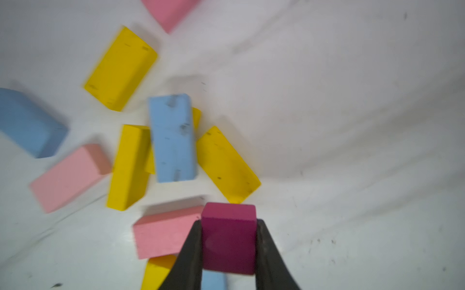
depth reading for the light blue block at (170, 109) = 12.0 centimeters
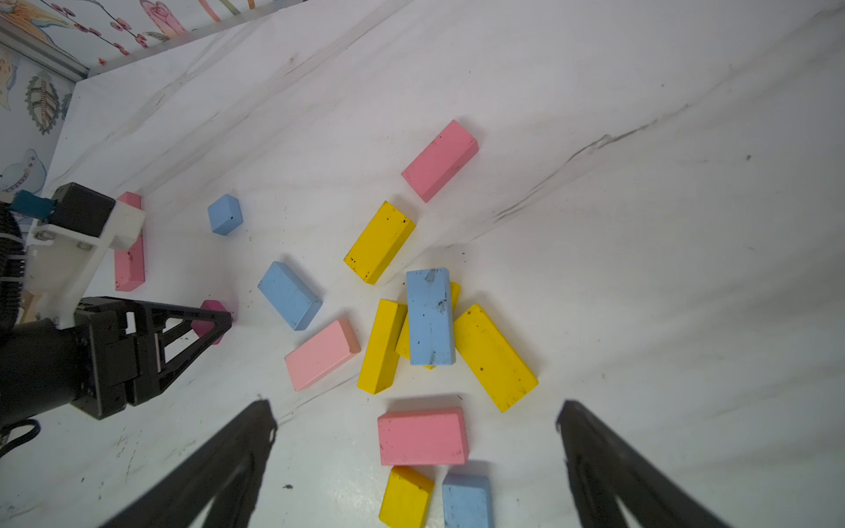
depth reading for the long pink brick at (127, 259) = 35.3 centimeters
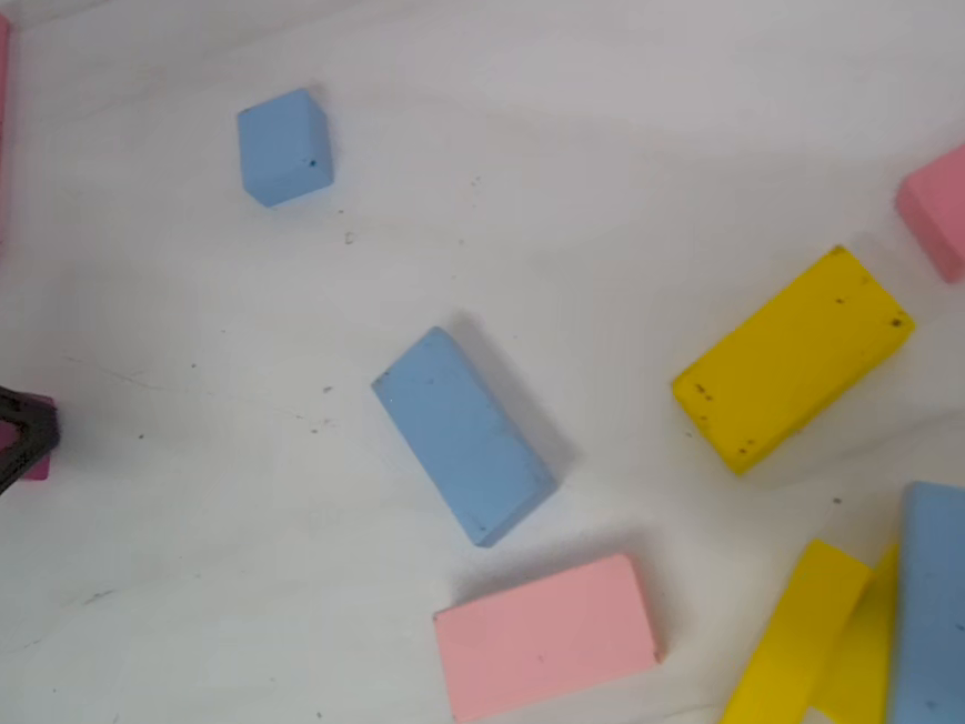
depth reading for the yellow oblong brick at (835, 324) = 20.5 centimeters
